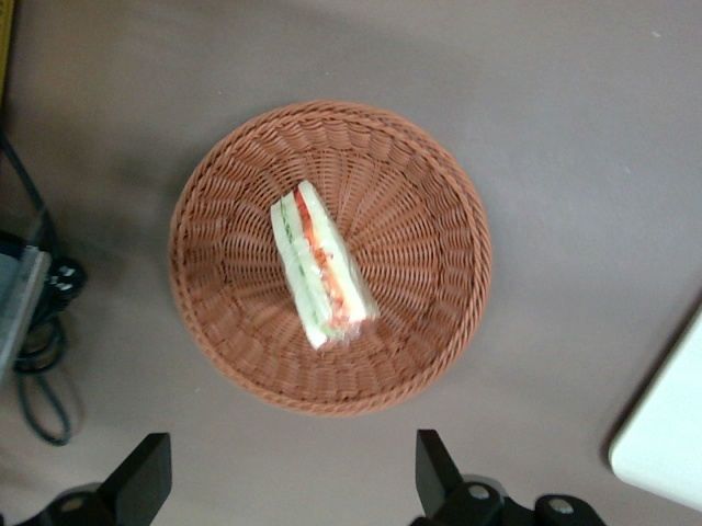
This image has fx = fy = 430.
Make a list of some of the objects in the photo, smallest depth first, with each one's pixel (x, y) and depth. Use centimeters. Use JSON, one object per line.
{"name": "wrapped sandwich", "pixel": [333, 301], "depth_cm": 33.1}
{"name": "brown wicker basket", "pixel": [414, 223], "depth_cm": 41.7}

